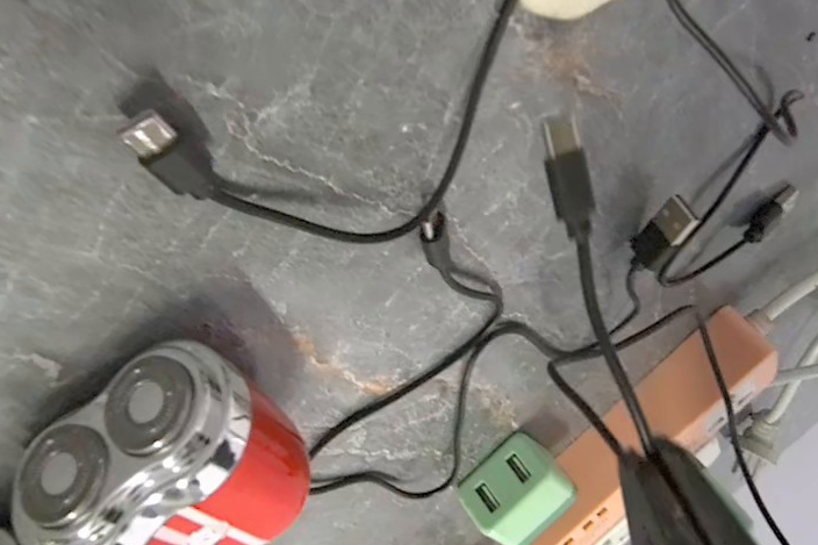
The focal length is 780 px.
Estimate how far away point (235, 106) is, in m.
0.156
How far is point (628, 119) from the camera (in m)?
0.238
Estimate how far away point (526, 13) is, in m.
0.185
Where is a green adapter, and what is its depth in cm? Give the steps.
Location: (516, 490)
Edge pixels: (477, 528), (552, 459)
Size in pixels = √((552 − 477)² + (528 − 459)²) = 102 px
Real size ≈ 4.3 cm
Distance = focal length × real size / size in pixels = 780 × 4.3 / 102 = 32.9 cm
